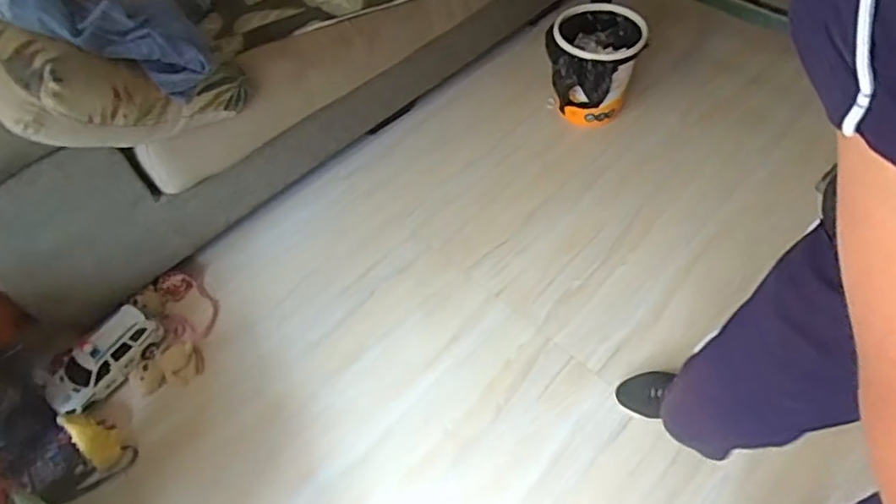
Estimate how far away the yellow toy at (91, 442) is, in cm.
116.4
